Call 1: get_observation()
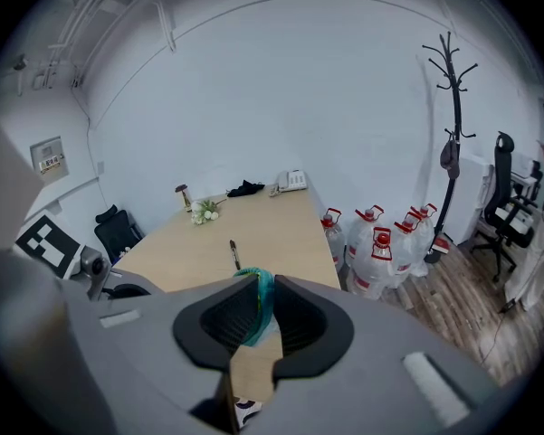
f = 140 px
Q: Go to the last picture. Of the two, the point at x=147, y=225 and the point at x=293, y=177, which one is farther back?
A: point at x=147, y=225
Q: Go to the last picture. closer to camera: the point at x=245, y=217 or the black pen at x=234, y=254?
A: black pen at x=234, y=254
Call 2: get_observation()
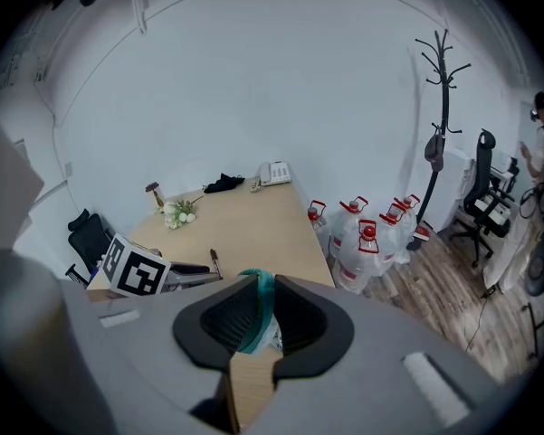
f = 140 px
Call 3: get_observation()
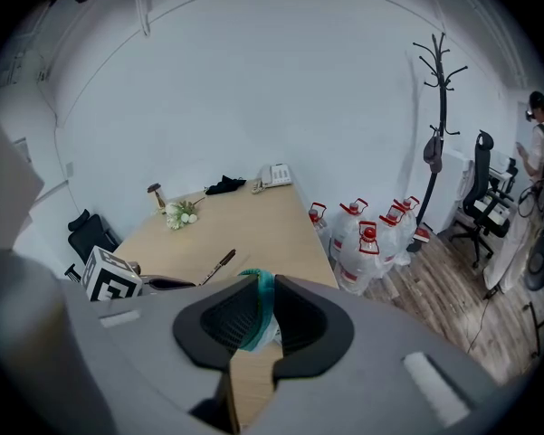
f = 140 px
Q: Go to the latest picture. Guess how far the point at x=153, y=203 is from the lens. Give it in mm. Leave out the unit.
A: 667
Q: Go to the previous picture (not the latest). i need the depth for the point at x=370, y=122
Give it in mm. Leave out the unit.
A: 662
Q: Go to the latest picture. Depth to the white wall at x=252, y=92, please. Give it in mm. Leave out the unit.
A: 599
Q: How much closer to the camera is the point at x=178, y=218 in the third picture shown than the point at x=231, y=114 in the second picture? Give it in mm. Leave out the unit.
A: 115
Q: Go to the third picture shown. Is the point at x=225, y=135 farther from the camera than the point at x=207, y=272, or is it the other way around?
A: point at x=225, y=135
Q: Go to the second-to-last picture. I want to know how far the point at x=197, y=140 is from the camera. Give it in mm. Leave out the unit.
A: 718
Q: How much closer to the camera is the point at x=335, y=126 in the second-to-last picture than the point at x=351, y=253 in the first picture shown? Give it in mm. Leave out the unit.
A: 224
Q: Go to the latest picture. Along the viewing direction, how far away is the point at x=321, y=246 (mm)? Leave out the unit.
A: 351
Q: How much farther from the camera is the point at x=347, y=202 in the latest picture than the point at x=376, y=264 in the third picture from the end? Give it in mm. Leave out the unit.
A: 379
